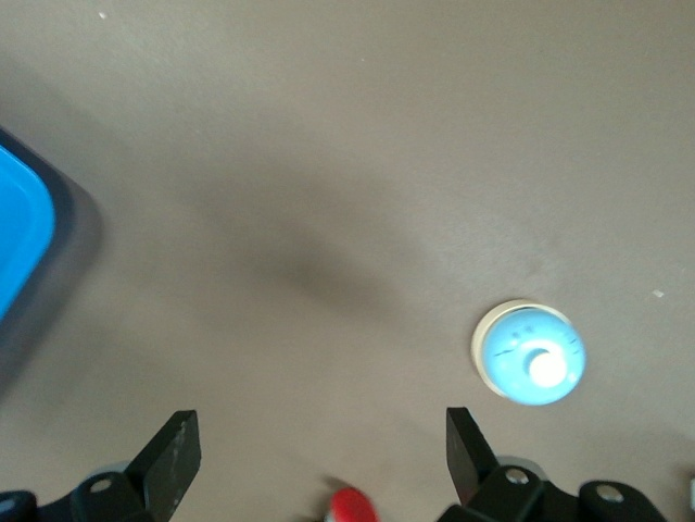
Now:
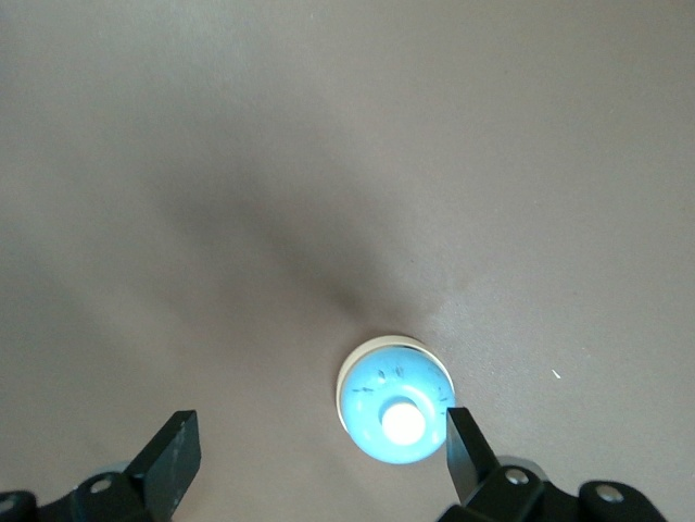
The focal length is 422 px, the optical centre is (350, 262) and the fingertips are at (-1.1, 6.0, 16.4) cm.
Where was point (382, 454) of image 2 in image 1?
[533, 398]
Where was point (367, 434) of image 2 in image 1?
[516, 385]
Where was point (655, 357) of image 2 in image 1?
out of view
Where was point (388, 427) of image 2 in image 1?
[535, 375]
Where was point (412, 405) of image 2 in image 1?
[549, 353]
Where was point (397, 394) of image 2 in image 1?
[534, 348]
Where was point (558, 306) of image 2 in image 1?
[643, 235]
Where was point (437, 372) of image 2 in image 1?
[559, 321]
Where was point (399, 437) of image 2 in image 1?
[545, 381]
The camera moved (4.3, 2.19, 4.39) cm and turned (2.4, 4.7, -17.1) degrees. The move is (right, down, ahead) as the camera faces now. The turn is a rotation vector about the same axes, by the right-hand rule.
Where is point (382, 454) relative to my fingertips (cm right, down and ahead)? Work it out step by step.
In image 1: (533, 398)
Lens distortion: small
Without the rotation = (533, 398) rotated by (-2.4, -4.7, 17.1) degrees = (447, 456)
Shift in x = 447 − 382 = 65 px
Pixels from centre = 447 − 350 = 97 px
Depth = (focal length × move right − pixels from centre × move ahead) / shift = (422 × 4.3 − 97 × 4.39) / 65 = (1814.6 − 425.83) / 65 = 1388.77 / 65 = 21.4 cm
Right of the camera = (x − centre x) × depth / focal length = (382 − 350) × 21.4 / 422 = 1.6 cm
Down from the camera = (y − centre y) × depth / focal length = (454 − 262) × 21.4 / 422 = 9.7 cm
Offset = (right, down, depth) − fingertips = (1.6, 9.7, 21.4) − (-1.1, 6.0, 16.4) = (2.7, 3.7, 5.0) cm
Between the fingers? no
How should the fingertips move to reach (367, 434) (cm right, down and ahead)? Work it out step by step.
In image 1: (516, 385)
Lens distortion: small
Without the rotation = (516, 385) rotated by (-2.4, -4.7, 17.1) degrees = (435, 439)
Shift in x = 435 − 367 = 68 px
Pixels from centre = 435 − 350 = 85 px
Depth = (focal length × move right − pixels from centre × move ahead) / shift = (422 × 4.3 − 85 × 4.39) / 68 = (1814.6 − 373.15) / 68 = 1441.45 / 68 = 21.2 cm
Right of the camera = (x − centre x) × depth / focal length = (367 − 350) × 21.2 / 422 = 0.9 cm
Down from the camera = (y − centre y) × depth / focal length = (434 − 262) × 21.2 / 422 = 8.6 cm
Offset = (right, down, depth) − fingertips = (0.9, 8.6, 21.2) − (-1.1, 6.0, 16.4) = (2.0, 2.6, 4.8) cm
Between the fingers? no
